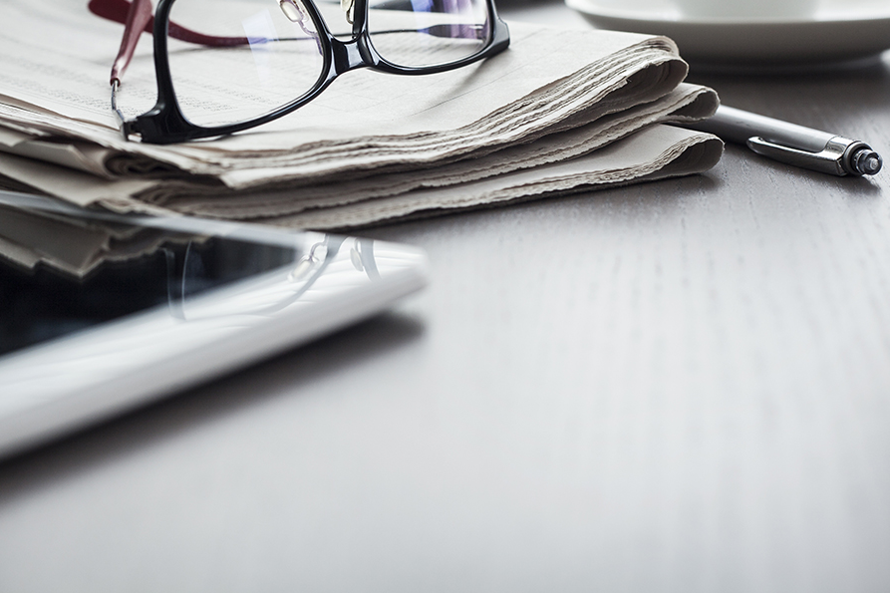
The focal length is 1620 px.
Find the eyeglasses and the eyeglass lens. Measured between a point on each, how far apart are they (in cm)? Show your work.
Eyeglasses: pixel (289, 40), depth ≈ 55.9 cm
Eyeglass lens: pixel (241, 48), depth ≈ 60.4 cm
Difference across the image ≈ 2.0 cm
Depth difference = 60.4 − 55.9 = 4.5 cm
Total distance = √(difference across the image² + depth difference²) = √(2.0² + 4.5²) = 4.9 cm
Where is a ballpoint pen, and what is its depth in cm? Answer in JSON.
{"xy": [793, 144], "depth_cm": 53.8}
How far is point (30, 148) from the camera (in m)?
0.493
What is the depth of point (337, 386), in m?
0.397
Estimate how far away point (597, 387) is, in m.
0.395
